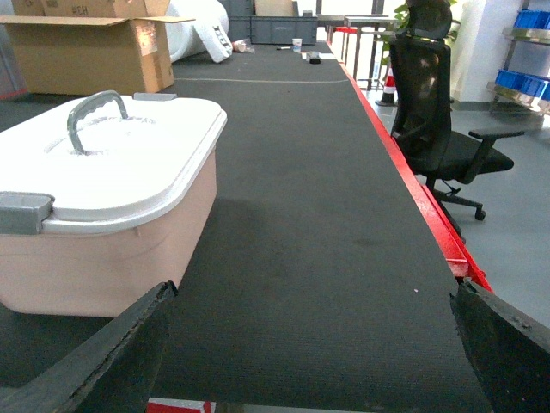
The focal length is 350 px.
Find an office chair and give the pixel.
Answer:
(438, 129)

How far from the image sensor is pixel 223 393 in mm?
323

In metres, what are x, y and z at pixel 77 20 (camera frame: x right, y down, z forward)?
(-0.631, -0.603, 1.066)

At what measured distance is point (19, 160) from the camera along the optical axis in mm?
328

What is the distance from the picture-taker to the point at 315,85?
1.440 metres

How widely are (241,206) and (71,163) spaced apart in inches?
11.28

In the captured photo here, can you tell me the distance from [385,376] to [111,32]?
1262 millimetres

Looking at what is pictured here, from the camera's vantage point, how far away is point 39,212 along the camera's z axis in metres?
0.253

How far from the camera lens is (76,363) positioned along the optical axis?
7.0 cm

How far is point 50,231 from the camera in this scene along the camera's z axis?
258 mm

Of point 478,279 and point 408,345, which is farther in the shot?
point 478,279

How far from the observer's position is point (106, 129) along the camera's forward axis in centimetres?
40.4

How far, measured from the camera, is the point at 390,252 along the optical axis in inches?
18.72

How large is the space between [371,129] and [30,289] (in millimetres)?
845

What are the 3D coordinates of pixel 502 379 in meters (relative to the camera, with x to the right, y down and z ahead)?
(0.052, 0.039, 0.080)

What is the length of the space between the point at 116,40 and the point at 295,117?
653mm

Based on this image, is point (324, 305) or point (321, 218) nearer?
point (324, 305)

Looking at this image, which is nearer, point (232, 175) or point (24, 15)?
point (232, 175)
